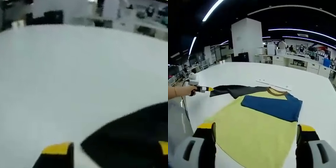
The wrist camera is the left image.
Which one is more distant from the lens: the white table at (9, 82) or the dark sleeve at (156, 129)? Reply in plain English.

Comparing the white table at (9, 82) with the dark sleeve at (156, 129), the object at greater depth is the white table.

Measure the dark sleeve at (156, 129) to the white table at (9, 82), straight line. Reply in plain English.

The distance from the dark sleeve at (156, 129) to the white table at (9, 82) is 33.8 cm.

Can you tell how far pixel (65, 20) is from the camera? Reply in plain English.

From the viewpoint of this photo, pixel (65, 20) is 230.0 cm away.

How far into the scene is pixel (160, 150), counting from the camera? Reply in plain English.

Looking through the camera, pixel (160, 150) is about 7.6 cm away.

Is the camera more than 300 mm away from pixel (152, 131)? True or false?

False

